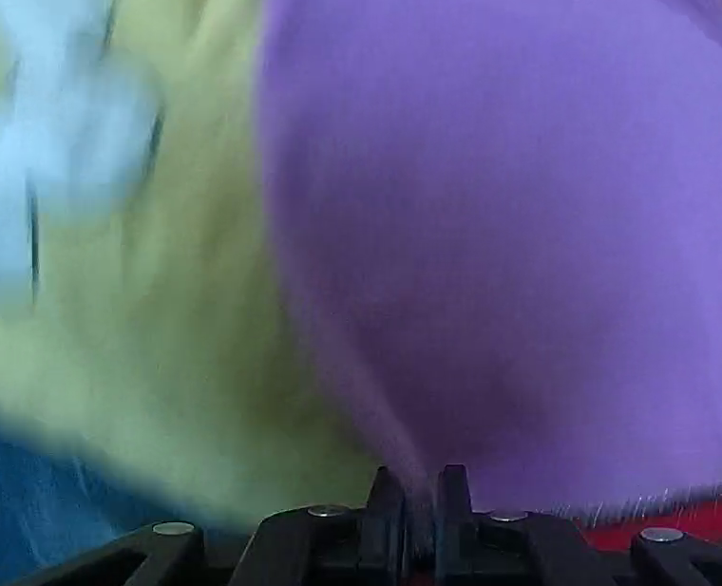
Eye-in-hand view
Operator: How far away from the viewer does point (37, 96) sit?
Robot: The camera is 15.8 cm from point (37, 96).
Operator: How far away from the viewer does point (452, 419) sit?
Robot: Around 19.0 cm.
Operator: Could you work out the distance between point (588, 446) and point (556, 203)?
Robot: approx 8.9 cm
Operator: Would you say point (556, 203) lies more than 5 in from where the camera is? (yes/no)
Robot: yes
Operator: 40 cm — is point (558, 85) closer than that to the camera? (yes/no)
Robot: yes
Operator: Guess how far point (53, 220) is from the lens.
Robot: Looks like 15.1 cm.
